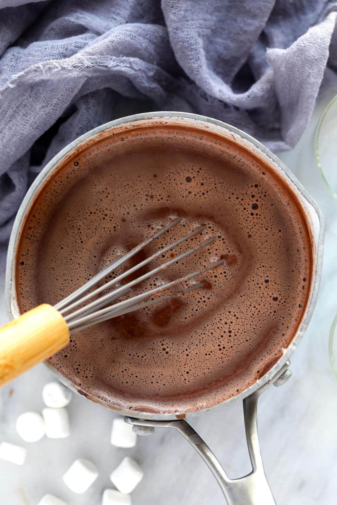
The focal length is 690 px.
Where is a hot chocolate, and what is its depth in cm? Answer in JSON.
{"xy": [192, 321], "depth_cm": 34.4}
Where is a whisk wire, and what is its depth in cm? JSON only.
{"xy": [121, 290], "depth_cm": 29.7}
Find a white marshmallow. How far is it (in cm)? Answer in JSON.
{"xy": [80, 475], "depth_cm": 37.0}
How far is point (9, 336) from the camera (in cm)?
26.0
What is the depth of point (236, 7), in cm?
35.0
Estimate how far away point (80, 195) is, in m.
0.343
